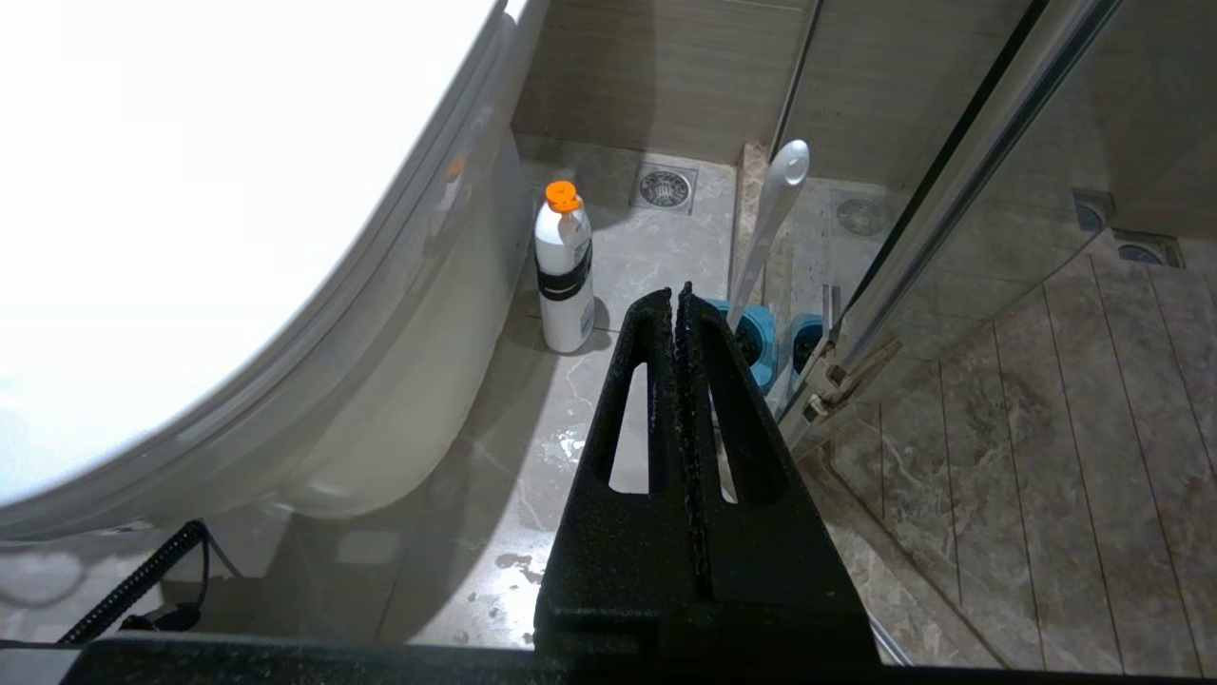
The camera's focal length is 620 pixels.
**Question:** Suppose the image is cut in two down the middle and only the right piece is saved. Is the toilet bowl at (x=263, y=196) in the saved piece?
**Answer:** no

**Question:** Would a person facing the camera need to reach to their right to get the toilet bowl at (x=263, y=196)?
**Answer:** yes

